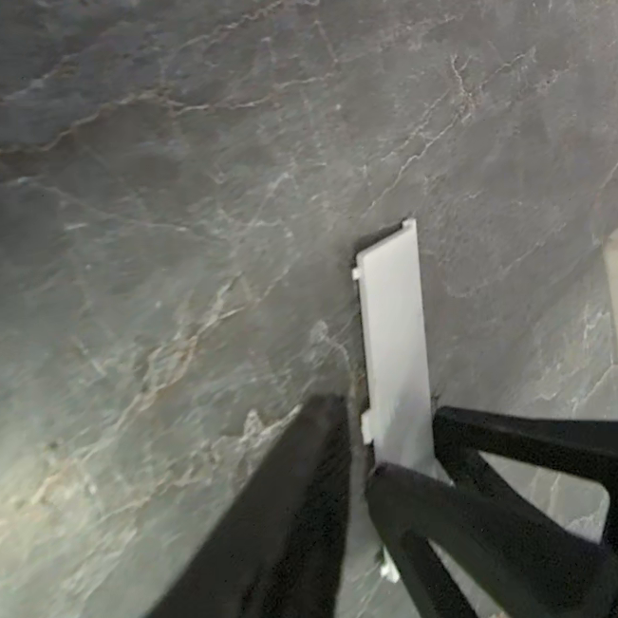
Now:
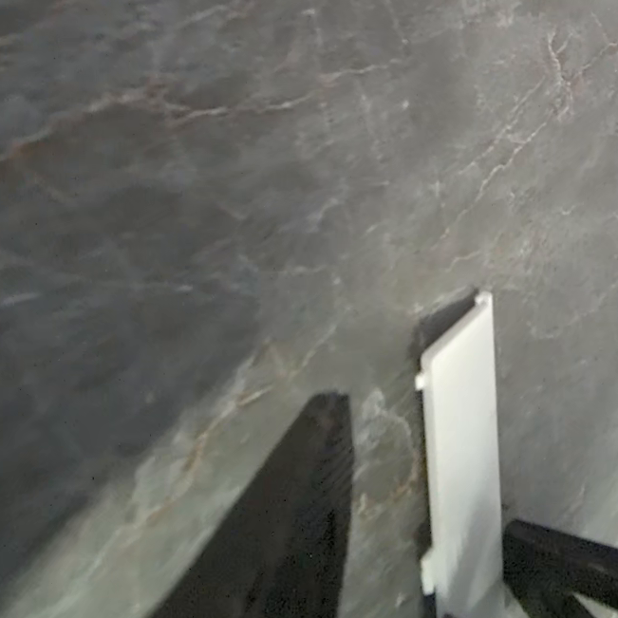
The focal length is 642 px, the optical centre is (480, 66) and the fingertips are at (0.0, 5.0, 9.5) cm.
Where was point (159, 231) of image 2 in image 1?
[165, 188]
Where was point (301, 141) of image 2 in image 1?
[261, 130]
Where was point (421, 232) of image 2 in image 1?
[352, 202]
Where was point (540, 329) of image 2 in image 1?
[454, 289]
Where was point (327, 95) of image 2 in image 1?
[280, 98]
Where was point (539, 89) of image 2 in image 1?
[445, 98]
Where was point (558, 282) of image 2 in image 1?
[468, 252]
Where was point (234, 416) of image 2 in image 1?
[216, 326]
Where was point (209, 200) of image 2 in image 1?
[198, 168]
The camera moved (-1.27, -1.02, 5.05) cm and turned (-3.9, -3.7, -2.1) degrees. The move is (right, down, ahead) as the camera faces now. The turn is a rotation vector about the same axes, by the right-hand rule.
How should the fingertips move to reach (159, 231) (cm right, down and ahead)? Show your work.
In image 1: (165, 188)
Lens distortion: small
Without the rotation = (165, 188) rotated by (3.9, 3.7, 2.1) degrees = (214, 130)
Disparity in y = 130 - 231 = -101 px
Pixels from centre = 130 - 66 = 64 px
Depth = (focal length * move down - pixels from centre * move ahead) / disparity = (642 * (-1.02) - 64 * 5.05) / (-101) = (-654.84 - 323.2) / (-101) = -978.04 / (-101) = 9.7 cm
Right of the camera ≈ -4.9 cm
Down from the camera ≈ 2.3 cm
From the fingertips = (right, down, depth) - fingertips = (-4.9, 2.3, 9.7) - (0.0, 5.0, 9.5) = (-4.9, -2.7, 0.2) cm
Would closing now pinch that exact spot? no
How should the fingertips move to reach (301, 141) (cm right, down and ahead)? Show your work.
In image 1: (261, 130)
Lens distortion: small
Without the rotation = (261, 130) rotated by (3.9, 3.7, 2.1) degrees = (306, 78)
Disparity in y = 78 - 141 = -63 px
Pixels from centre = 78 - 66 = 12 px
Depth = (focal length * move down - pixels from centre * move ahead) / disparity = (642 * (-1.02) - 12 * 5.05) / (-63) = (-654.84 - 60.6) / (-63) = -715.44 / (-63) = 11.4 cm
Right of the camera = (x - centre x) * depth / focal length = (301 - 480) * 11.4 / 642 = -3.2 cm
Down from the camera = (y - centre y) * depth / focal length = (141 - 66) * 11.4 / 642 = 1.3 cm
From the fingertips = (right, down, depth) - fingertips = (-3.2, 1.3, 11.4) - (0.0, 5.0, 9.5) = (-3.2, -3.7, 1.9) cm
Would closing now pinch that exact spot? no
